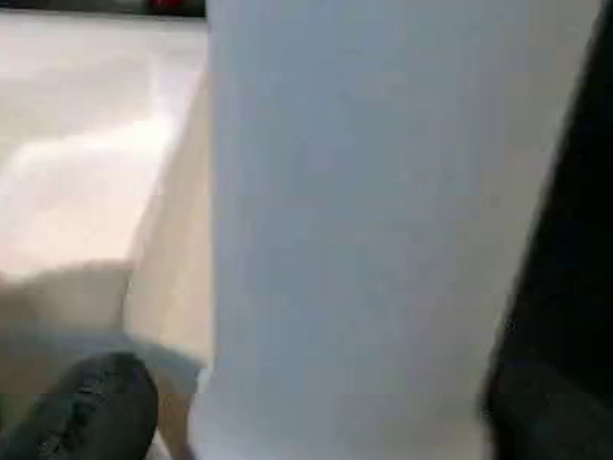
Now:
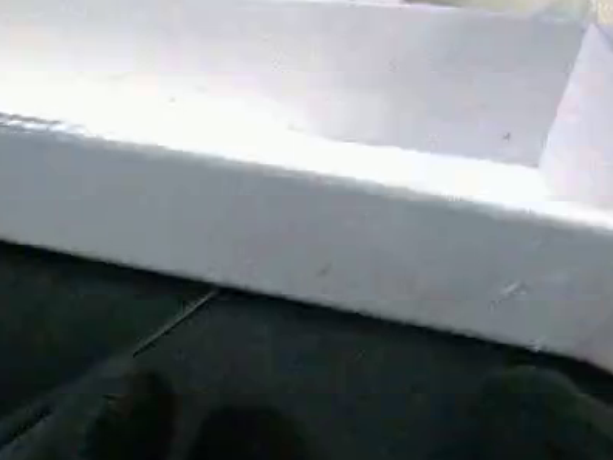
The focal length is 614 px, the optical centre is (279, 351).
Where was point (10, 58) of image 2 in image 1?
out of view
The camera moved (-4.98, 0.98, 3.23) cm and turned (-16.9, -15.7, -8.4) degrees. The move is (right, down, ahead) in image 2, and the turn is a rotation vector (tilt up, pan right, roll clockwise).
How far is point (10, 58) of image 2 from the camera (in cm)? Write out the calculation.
Match in image 1: out of view, so can't triangulate
Estimated depth ≈ 14.3 cm
